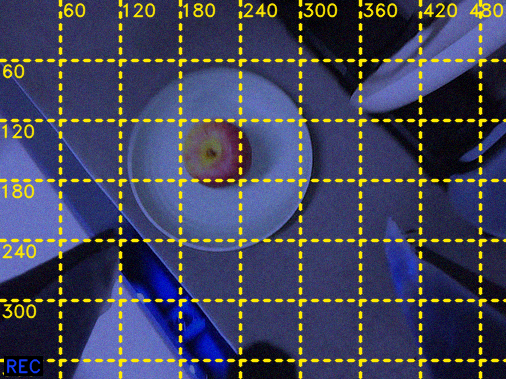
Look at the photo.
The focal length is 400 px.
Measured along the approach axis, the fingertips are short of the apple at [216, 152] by 0.252 m.
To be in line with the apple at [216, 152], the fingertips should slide 0.037 m to the left.
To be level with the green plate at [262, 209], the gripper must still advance 0.270 m.
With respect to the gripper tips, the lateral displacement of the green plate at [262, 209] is 0.009 m to the right.
